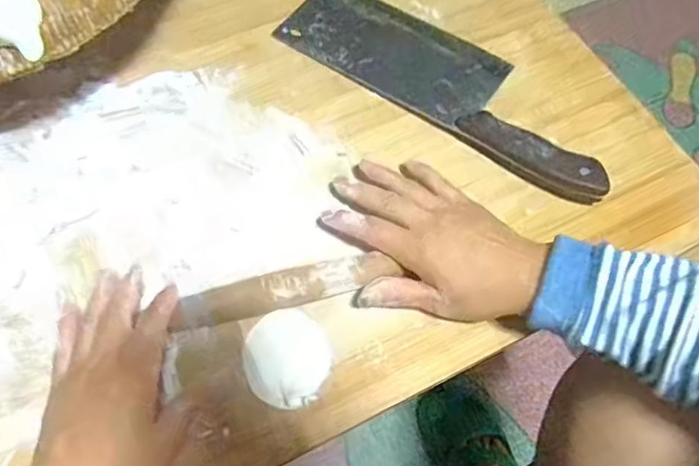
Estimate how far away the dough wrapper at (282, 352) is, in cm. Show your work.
Edges: (288, 308), (288, 410)
Actual size ≈ 7.2 cm
Size in pixels = 410 - 308 = 102 px
Focal length ≈ 560 px
Depth = focal length · actual size / size in pixels = 560 · 7.2 / 102 = 39.5 cm
